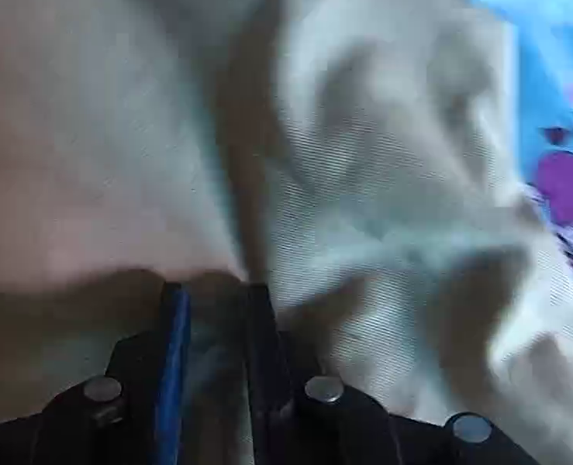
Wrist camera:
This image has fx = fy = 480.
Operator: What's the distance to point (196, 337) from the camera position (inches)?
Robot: Roughly 4.4 inches
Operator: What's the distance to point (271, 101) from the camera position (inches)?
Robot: Roughly 4.8 inches
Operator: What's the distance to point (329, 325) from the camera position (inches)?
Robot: Roughly 4.4 inches
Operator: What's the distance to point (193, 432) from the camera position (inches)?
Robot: Roughly 4.2 inches
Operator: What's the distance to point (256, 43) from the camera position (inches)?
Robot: Roughly 5.1 inches
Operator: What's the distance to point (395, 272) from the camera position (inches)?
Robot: Roughly 4.5 inches
